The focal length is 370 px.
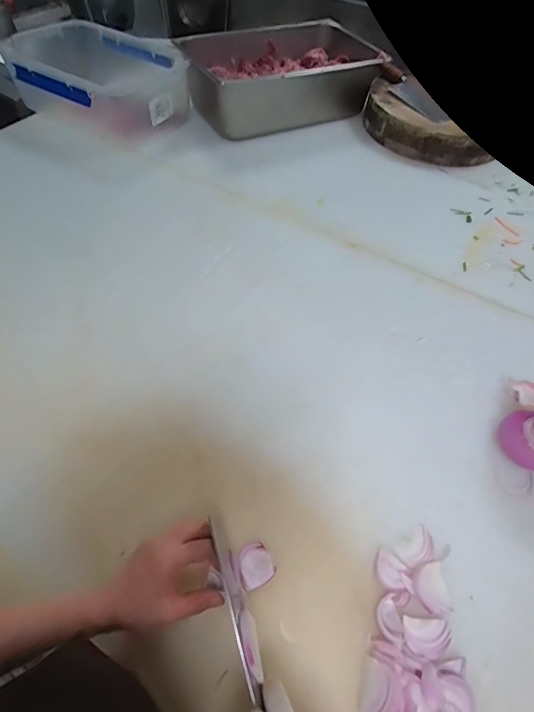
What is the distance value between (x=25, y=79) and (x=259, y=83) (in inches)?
22.04

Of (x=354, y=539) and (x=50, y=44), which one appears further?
(x=50, y=44)

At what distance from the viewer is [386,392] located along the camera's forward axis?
575 millimetres

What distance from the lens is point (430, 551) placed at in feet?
1.505

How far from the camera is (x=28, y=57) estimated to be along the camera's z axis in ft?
3.327

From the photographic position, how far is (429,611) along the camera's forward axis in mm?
419

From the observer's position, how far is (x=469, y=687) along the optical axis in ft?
1.263

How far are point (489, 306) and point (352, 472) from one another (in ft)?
1.416

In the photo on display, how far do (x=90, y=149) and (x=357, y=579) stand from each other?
1.085 metres

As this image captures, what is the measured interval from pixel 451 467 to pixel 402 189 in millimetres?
662

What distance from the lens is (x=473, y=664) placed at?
0.407 meters

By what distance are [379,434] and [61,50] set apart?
1291 millimetres

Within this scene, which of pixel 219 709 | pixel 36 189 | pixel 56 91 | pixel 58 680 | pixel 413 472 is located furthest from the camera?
pixel 36 189

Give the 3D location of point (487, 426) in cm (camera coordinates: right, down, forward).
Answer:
(32.6, 10.4, 54.6)

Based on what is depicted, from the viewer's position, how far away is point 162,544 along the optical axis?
37.8cm

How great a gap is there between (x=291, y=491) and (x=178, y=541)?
173 millimetres

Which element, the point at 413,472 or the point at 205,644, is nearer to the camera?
the point at 205,644

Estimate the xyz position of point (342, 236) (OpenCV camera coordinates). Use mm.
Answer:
(153, -242, 750)

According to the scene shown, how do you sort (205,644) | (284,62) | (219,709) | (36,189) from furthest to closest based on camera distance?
(284,62) → (36,189) → (205,644) → (219,709)

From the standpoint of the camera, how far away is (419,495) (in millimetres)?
494

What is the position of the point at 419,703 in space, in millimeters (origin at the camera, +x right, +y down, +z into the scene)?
(149, 340, 361)

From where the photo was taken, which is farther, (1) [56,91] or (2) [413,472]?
(1) [56,91]

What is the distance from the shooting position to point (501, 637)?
42.2 cm
